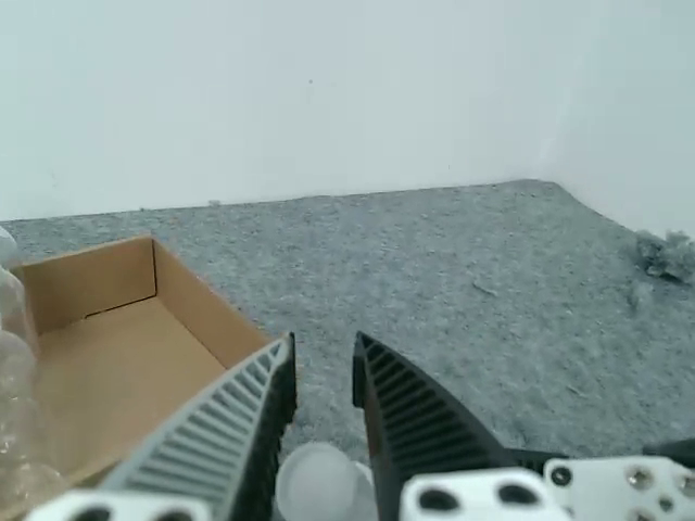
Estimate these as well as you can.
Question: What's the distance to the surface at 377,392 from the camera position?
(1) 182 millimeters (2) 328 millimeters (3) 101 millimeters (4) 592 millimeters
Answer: 3

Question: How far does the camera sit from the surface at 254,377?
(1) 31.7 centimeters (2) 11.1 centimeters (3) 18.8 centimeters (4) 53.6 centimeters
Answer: 2

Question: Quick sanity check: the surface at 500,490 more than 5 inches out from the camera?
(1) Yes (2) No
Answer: 2

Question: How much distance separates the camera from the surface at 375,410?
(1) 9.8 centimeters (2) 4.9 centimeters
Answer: 1

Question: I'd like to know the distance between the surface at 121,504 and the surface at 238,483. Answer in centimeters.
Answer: 1.8 centimeters

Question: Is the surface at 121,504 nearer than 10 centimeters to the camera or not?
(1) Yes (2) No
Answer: 1

